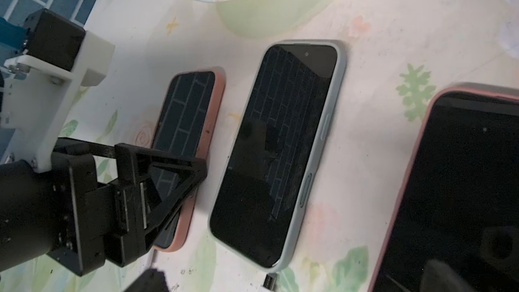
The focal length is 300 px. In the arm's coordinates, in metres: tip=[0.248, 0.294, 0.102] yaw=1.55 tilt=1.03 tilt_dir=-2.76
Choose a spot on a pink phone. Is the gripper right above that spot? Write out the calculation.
Pink phone: pixel (503, 191)
Where the gripper would land: (375, 272)
Offset right in the picture ~ 0.064 m
Offset up in the picture ~ 0.032 m
Picture right, in the arm's axes = (cos(yaw), sin(yaw)) = (cos(1.55), sin(1.55)) = (0.021, 1.000)
Picture up, in the arm's axes = (-sin(yaw), cos(yaw)) = (-1.000, 0.021)
Move = offset right * picture right + offset up * picture up = 0.064 * (0.021, 1.000) + 0.032 * (-1.000, 0.021) = (-0.031, 0.065) m
Goal = tip + move = (0.248, 0.294) + (-0.031, 0.065) = (0.217, 0.359) m
Length of the move = sqrt((-0.031)**2 + 0.065**2) = 0.072 m
Lined up (within 0.02 m)? 0.072 >= 0.02, so no
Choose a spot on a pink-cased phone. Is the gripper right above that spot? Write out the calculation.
Pink-cased phone: pixel (515, 98)
Where the gripper would land: (375, 272)
Offset right in the picture ~ 0.079 m
Offset up in the picture ~ 0.074 m
Picture right, in the arm's axes = (cos(yaw), sin(yaw)) = (cos(1.55), sin(1.55)) = (0.021, 1.000)
Picture up, in the arm's axes = (-sin(yaw), cos(yaw)) = (-1.000, 0.021)
Move = offset right * picture right + offset up * picture up = 0.079 * (0.021, 1.000) + 0.074 * (-1.000, 0.021) = (-0.072, 0.081) m
Goal = tip + move = (0.248, 0.294) + (-0.072, 0.081) = (0.176, 0.375) m
Length of the move = sqrt((-0.072)**2 + 0.081**2) = 0.108 m
Lined up (within 0.02 m)? 0.108 >= 0.02, so no
